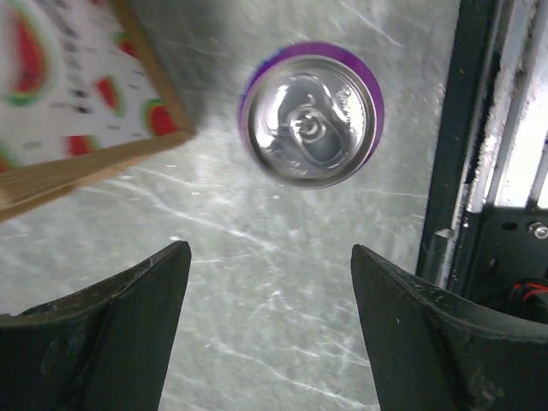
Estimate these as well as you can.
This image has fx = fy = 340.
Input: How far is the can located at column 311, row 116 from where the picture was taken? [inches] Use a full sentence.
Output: The camera is separated from the can located at column 311, row 116 by 5.3 inches.
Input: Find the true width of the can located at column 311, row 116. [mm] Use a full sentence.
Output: The width across the can located at column 311, row 116 works out to 60 millimeters.
